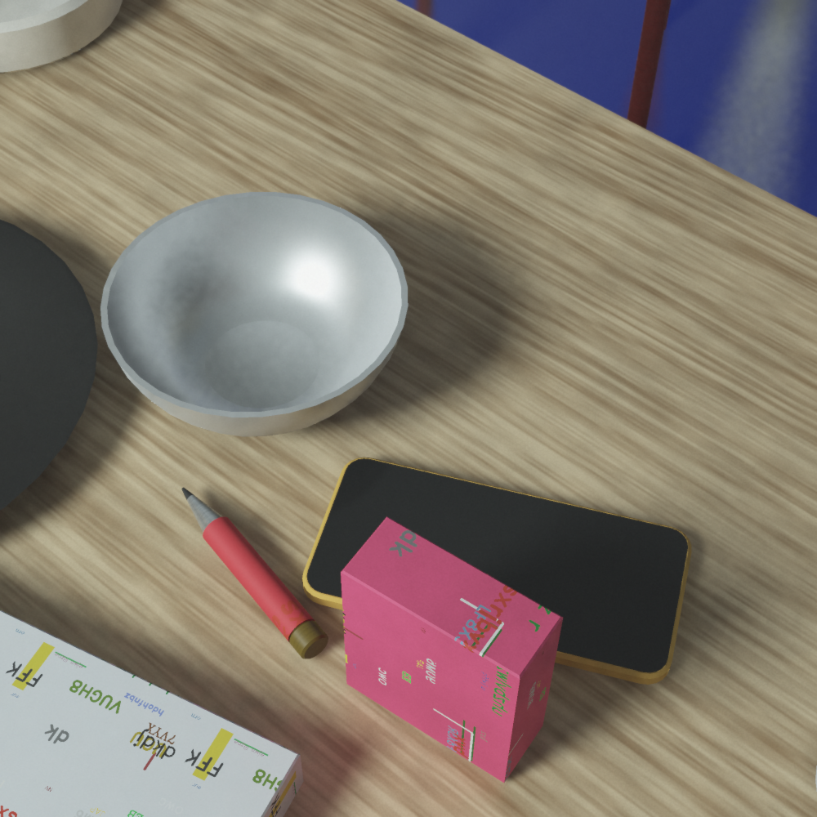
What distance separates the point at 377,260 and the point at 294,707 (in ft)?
0.73

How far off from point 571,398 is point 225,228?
0.19 meters

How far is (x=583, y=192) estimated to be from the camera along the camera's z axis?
2.532ft

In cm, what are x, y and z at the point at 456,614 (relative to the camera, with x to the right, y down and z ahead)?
(1.7, 7.4, 50.5)

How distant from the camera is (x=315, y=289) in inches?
27.82

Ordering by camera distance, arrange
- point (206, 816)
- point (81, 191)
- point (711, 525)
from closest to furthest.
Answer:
point (206, 816) < point (711, 525) < point (81, 191)

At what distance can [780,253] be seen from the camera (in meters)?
0.74

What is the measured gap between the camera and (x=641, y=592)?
1.984 feet

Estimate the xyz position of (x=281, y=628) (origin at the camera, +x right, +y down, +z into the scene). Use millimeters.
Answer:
(-53, 92, 591)

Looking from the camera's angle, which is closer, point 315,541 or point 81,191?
point 315,541

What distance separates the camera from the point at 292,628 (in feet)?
1.93

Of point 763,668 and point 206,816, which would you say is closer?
point 206,816

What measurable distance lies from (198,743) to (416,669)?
0.09 metres

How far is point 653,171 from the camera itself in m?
0.78

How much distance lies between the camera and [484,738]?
1.776 feet

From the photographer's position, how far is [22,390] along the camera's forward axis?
26.40 inches

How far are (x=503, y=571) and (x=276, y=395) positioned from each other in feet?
0.48
